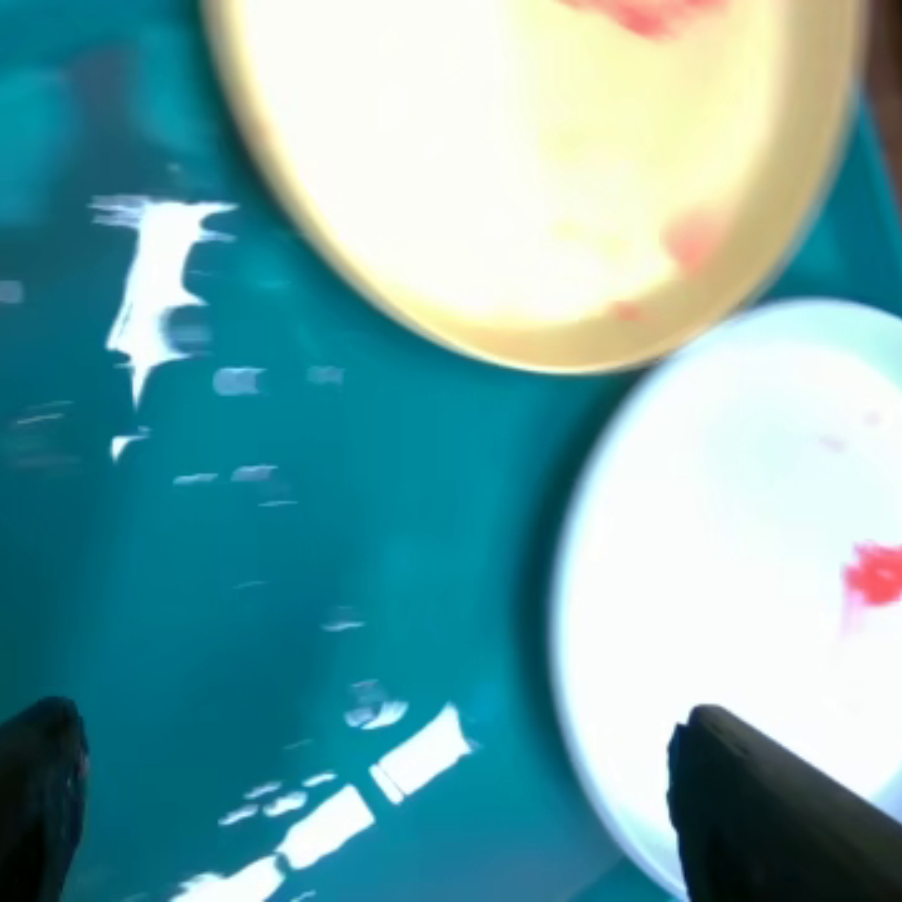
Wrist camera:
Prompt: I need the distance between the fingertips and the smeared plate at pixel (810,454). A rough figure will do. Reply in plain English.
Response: It measures 22 cm.

